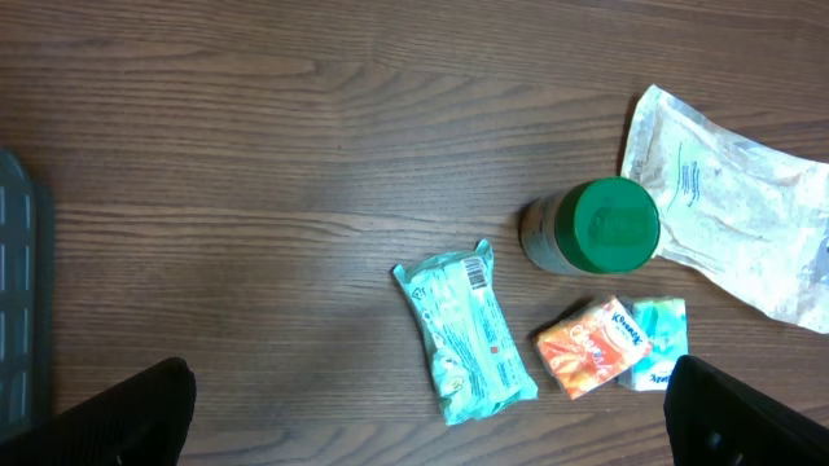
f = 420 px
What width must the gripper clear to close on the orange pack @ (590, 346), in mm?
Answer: Close to 76 millimeters.
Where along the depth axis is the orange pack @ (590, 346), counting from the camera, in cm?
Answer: 32.5 centimeters or so.
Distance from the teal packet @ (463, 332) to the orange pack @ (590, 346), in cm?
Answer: It's about 10.1 centimeters.
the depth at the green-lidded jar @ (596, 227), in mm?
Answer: Approximately 277 millimeters.
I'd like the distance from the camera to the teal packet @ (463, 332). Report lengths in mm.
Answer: Estimated at 316 millimeters.
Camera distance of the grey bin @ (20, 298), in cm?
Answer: Roughly 25.2 centimeters.
